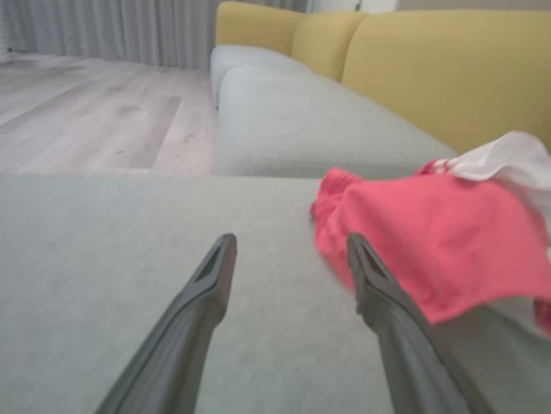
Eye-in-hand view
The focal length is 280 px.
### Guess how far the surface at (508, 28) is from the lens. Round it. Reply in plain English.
The range from the camera to the surface at (508, 28) is 62 centimeters.

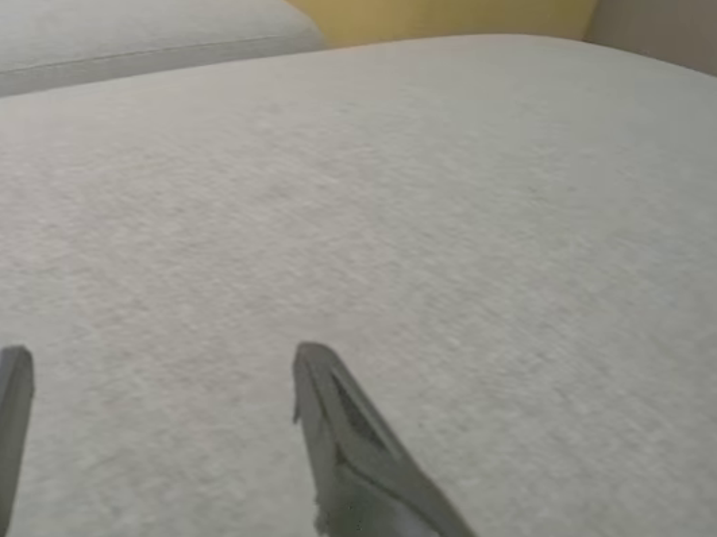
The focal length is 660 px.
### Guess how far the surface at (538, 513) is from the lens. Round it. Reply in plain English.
The range from the camera to the surface at (538, 513) is 14 centimeters.

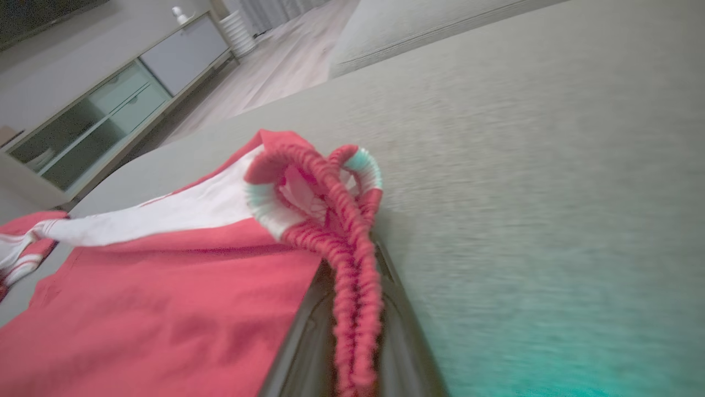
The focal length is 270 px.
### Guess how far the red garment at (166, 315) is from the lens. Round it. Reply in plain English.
The range from the camera to the red garment at (166, 315) is 11 centimeters.

